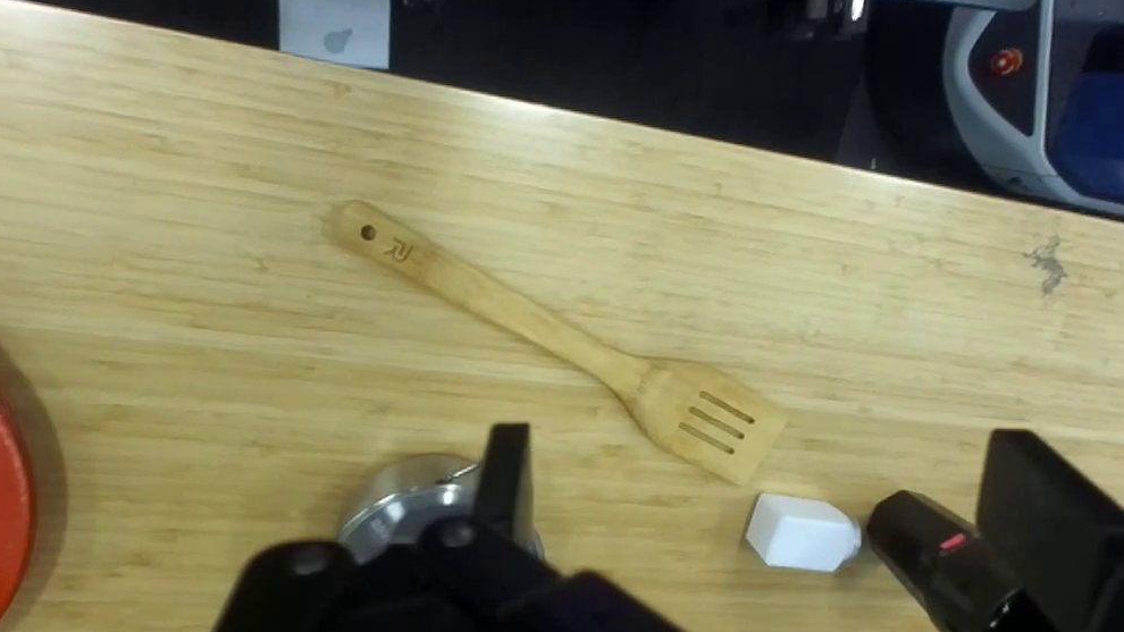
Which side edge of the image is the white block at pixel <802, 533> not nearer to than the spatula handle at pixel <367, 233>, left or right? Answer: Left
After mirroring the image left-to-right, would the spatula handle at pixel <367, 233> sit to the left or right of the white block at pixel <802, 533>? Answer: Right
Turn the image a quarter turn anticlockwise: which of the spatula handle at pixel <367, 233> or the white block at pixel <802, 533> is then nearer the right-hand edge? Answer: The white block
